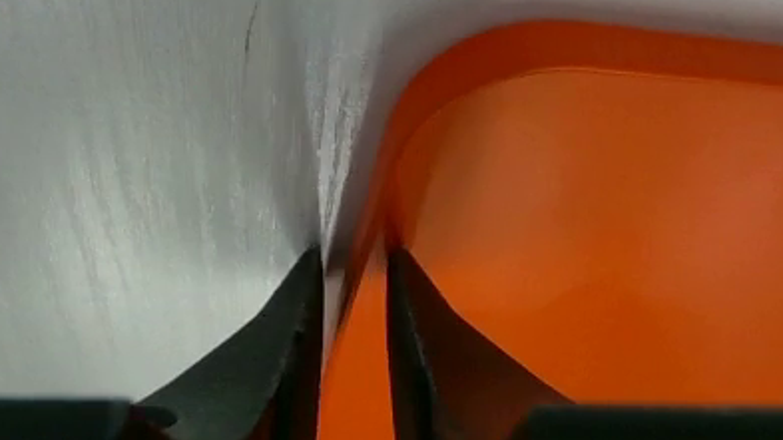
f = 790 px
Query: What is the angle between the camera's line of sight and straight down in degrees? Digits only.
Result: 51
